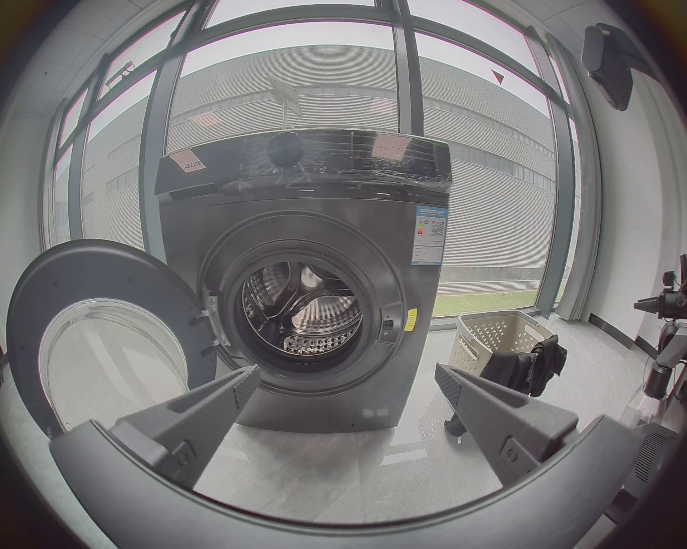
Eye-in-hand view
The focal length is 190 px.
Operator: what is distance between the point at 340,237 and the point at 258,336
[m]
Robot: Estimated: 0.36 meters.
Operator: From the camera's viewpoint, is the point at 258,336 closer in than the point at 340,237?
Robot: no
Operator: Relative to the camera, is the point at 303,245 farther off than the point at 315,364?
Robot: no
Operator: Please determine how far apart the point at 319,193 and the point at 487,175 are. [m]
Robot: Roughly 1.22 meters.
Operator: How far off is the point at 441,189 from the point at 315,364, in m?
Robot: About 0.50 meters.
